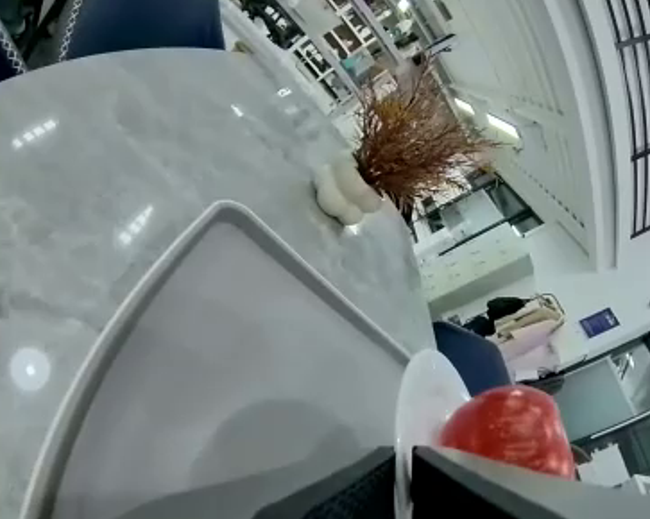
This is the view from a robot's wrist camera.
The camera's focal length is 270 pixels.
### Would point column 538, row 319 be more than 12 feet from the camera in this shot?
no

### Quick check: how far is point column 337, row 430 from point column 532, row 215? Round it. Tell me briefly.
approx 18 feet

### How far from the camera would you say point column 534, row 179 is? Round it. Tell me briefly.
12 feet, roughly.

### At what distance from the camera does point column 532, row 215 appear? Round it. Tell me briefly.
Close to 13 feet.

